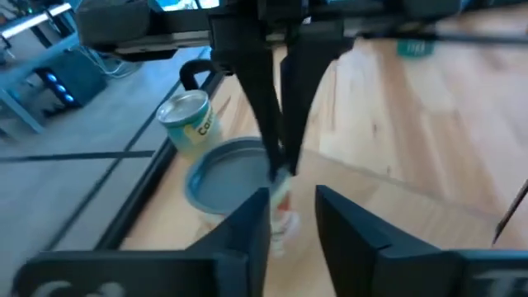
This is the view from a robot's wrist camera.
**5 inches forward along the gripper axis — would that still leave it short of the blue-labelled silver-topped can at [186, 115]?
A) No
B) Yes**
B) Yes

**Need the left-right offset of the blue-labelled silver-topped can at [186, 115] wrt the fingertips.
A) 4.2 inches right
B) 4.2 inches left**
B) 4.2 inches left

